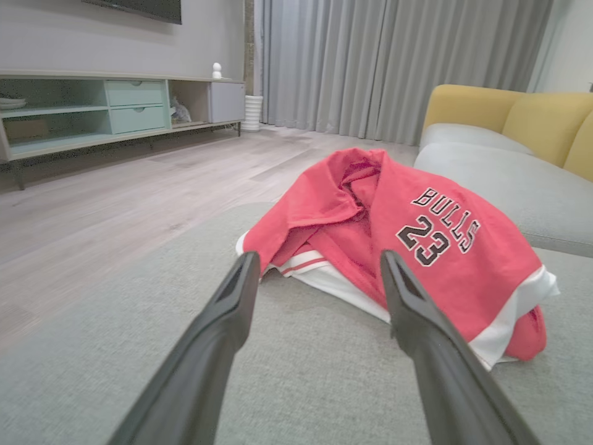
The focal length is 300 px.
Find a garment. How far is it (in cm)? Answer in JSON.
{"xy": [440, 238], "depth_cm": 23.9}
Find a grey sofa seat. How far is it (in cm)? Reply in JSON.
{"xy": [572, 217], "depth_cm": 62.1}
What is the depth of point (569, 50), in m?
2.20
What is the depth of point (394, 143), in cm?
352.5
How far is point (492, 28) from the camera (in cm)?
288.0
